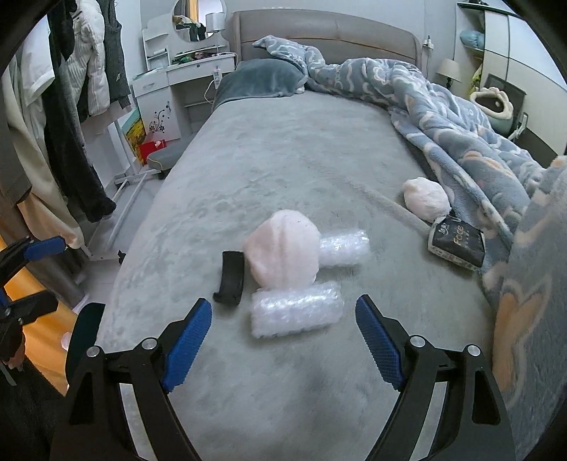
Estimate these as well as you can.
| estimated depth of the point at (x=295, y=425) | 11 centimeters |
| estimated depth of the point at (x=213, y=388) | 13 centimeters |
| the point at (x=382, y=76) camera range | 57 centimeters |
| Distance (the point at (x=213, y=388), the point at (x=295, y=425)) | 7 centimeters |
| distance camera to the point at (x=409, y=89) | 42 centimeters |
| the point at (x=409, y=102) depth (from camera) | 41 centimeters |
| distance from camera to the point at (x=162, y=205) | 29 centimeters |
| camera range to the point at (x=258, y=149) | 38 centimeters |
